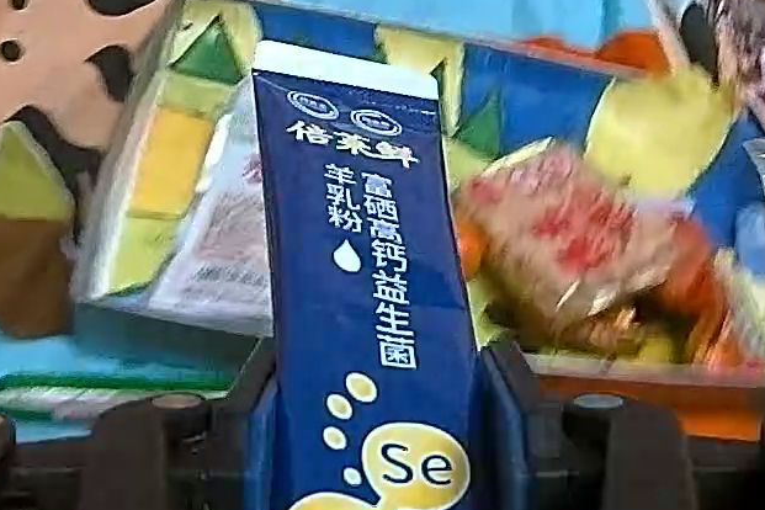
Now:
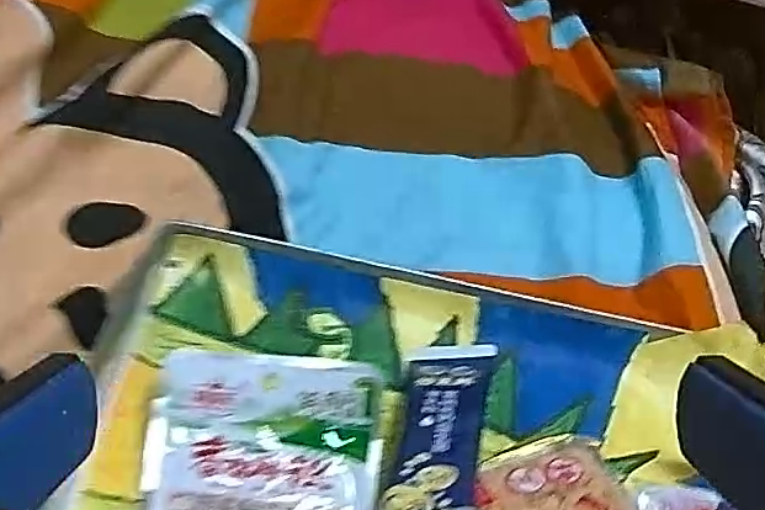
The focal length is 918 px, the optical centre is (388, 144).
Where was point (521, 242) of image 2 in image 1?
[495, 5]
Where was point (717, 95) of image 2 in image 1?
out of view
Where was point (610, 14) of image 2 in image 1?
out of view
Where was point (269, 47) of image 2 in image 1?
out of view
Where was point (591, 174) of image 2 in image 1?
out of view
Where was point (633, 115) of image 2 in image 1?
out of view
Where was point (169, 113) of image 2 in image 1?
out of view
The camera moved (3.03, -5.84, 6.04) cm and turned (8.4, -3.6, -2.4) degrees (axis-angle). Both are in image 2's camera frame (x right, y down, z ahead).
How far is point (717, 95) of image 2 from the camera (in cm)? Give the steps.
In image 1: out of view, so can't triangulate
Depth: about 69.2 cm
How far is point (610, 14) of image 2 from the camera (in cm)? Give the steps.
In image 1: out of view, so can't triangulate
Depth: about 73.4 cm
